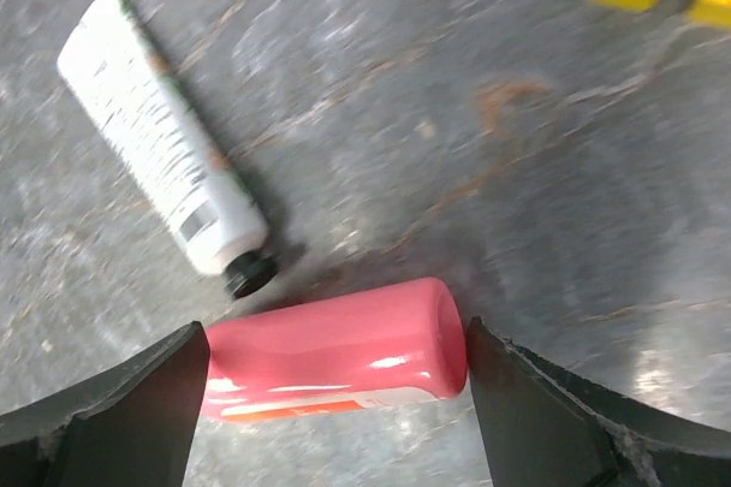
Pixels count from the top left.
(1) If the arm reached for the image centre instead of the lid, which way would it need to shift to reach the lid, left or right?
Solution: left
(2) Should the operator aim the camera further right or left to push the lid out of the frame sooner?
Solution: right
